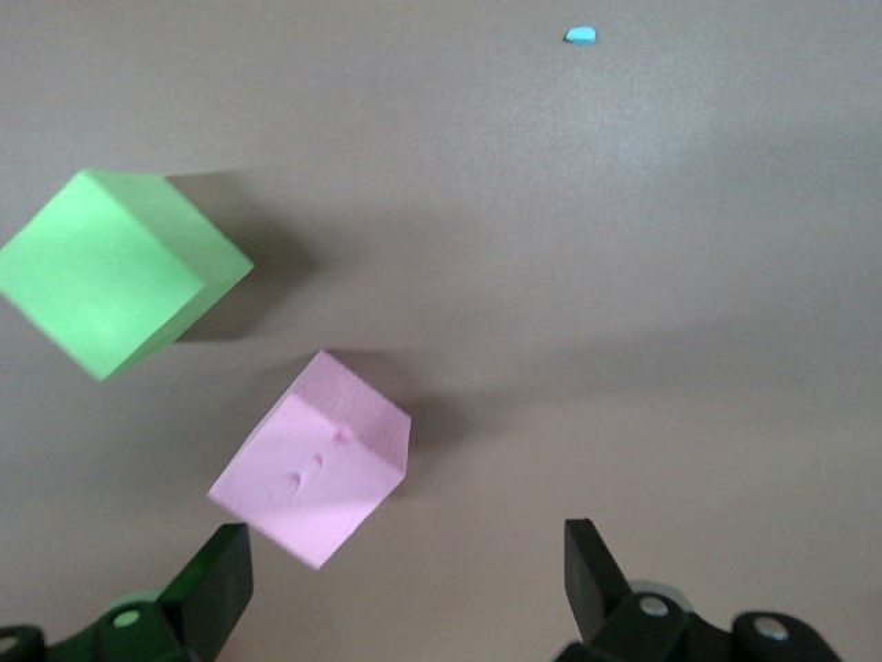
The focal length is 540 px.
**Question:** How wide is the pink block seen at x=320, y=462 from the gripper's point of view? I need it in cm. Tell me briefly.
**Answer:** Maybe 8.2 cm.

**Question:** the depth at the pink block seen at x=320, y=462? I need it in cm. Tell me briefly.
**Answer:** Roughly 22.7 cm.

